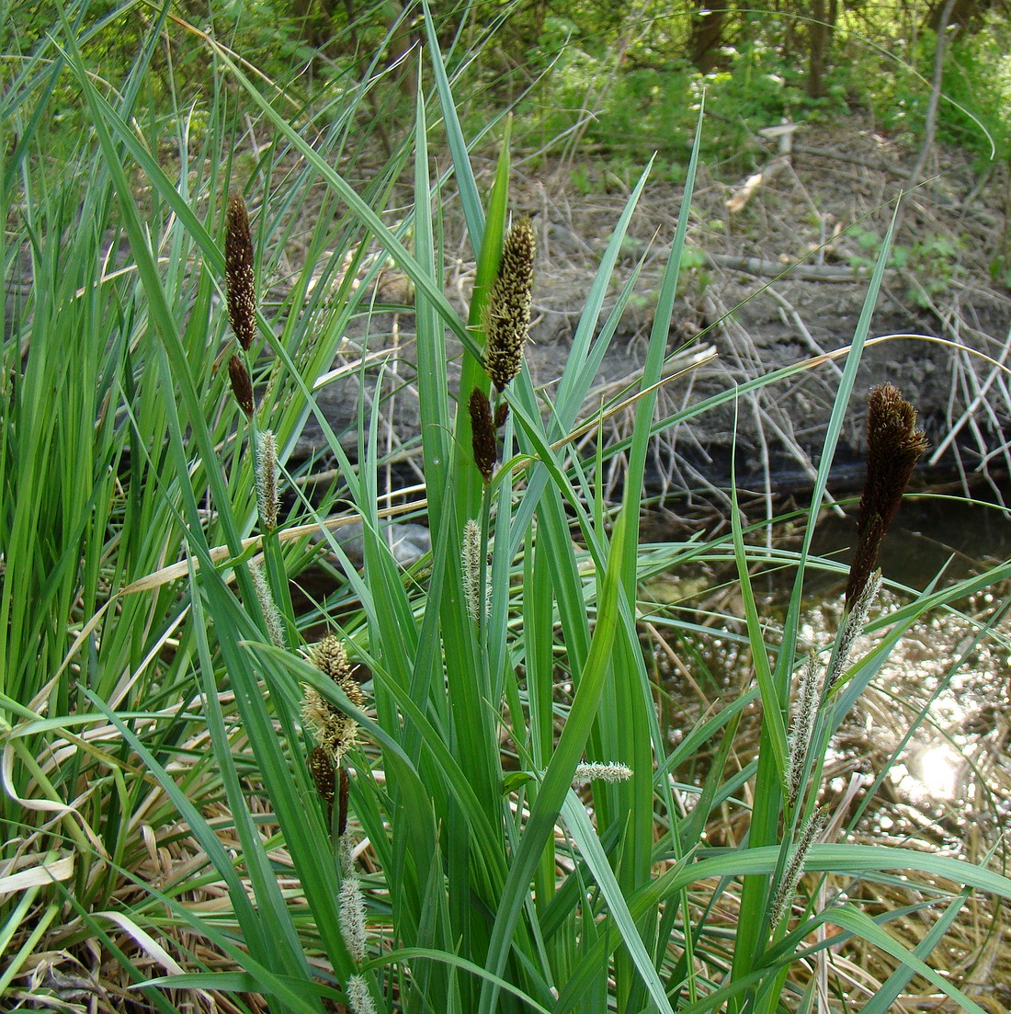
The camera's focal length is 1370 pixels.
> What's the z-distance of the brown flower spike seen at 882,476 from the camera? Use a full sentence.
From the viewpoint of this photo, the brown flower spike seen at 882,476 is 39.0 centimetres away.
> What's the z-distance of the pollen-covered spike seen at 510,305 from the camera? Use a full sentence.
From the viewpoint of this photo, the pollen-covered spike seen at 510,305 is 38.1 centimetres away.
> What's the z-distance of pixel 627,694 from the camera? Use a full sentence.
From the viewpoint of this photo, pixel 627,694 is 50.1 centimetres away.
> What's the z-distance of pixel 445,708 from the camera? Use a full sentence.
From the viewpoint of this photo, pixel 445,708 is 50.9 centimetres away.
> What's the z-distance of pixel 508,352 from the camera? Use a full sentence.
From the viewpoint of this photo, pixel 508,352 is 38.3 centimetres away.
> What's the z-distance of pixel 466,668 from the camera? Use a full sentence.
From the viewpoint of this photo, pixel 466,668 is 48.8 centimetres away.
